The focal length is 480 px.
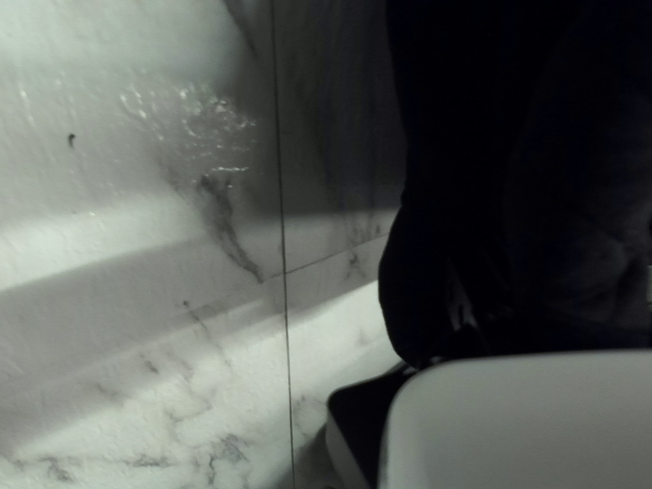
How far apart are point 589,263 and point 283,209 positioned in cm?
13.6

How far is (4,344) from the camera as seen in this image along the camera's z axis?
17.6cm

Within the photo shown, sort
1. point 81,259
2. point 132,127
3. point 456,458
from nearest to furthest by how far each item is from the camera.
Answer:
point 456,458 → point 132,127 → point 81,259

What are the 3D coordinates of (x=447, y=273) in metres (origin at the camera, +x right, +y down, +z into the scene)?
(0.037, 0.009, 0.147)

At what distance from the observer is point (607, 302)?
96 mm

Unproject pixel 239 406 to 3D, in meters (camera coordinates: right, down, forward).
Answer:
(-0.054, 0.100, 0.294)

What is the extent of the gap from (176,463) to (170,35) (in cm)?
26.1

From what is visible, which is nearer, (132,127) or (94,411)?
(132,127)

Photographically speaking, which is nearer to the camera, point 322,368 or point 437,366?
point 437,366

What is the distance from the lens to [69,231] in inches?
6.34

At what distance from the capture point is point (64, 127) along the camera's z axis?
140 millimetres

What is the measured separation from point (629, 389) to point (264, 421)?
284 millimetres

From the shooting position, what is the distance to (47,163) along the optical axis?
144 millimetres

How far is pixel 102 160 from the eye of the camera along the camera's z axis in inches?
5.97

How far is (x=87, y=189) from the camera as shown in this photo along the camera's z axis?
155mm

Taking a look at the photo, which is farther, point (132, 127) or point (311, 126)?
point (311, 126)

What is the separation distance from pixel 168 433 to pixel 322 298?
118 mm

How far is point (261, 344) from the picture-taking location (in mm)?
263

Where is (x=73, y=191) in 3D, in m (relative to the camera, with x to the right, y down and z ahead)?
(-0.081, -0.017, 0.153)

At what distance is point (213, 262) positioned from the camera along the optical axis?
20.5 centimetres

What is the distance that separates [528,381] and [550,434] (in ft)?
0.03

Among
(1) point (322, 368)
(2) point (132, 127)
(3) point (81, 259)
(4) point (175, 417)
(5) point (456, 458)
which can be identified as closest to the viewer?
(5) point (456, 458)

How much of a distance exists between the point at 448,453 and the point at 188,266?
0.15 meters
